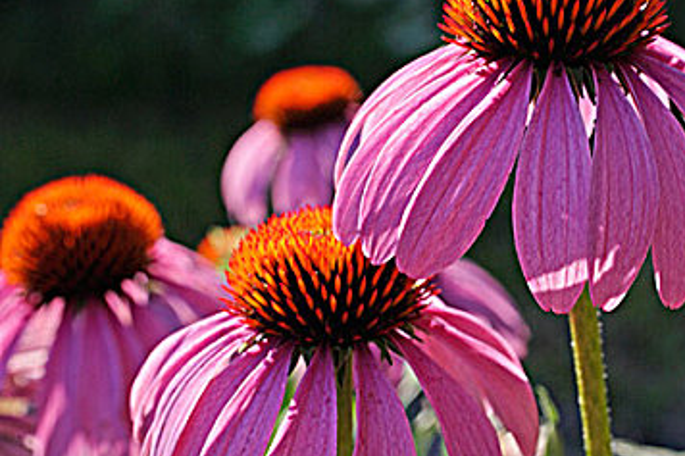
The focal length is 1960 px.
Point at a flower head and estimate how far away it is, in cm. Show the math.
Pixel: (324, 331)
Edge pixels: (131, 397), (532, 393)
Size in the image = √((532 − 131)² + (397 − 393)²) = 401 px
Physical size ≈ 6.5 cm
Distance from the camera = focal length × physical size / size in the image = 1960 × 6.5 / 401 = 31.8 cm
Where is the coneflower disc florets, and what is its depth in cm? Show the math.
Pixel: (318, 285)
Edge pixels: (231, 260), (418, 314)
Size in the image = √((418 − 231)² + (314 − 260)²) = 195 px
Physical size ≈ 3.2 cm
Distance from the camera = focal length × physical size / size in the image = 1960 × 3.2 / 195 = 32.2 cm
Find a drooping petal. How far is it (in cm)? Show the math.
Pixel: (553, 199)
Edge pixels: (553, 68), (553, 310)
Size in the image = 310 − 68 = 242 px
Physical size ≈ 3.6 cm
Distance from the camera = focal length × physical size / size in the image = 1960 × 3.6 / 242 = 29.2 cm
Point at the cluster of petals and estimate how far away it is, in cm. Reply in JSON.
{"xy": [560, 168], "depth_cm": 29.5}
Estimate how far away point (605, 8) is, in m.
0.317
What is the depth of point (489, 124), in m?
0.304
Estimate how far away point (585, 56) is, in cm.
31.7
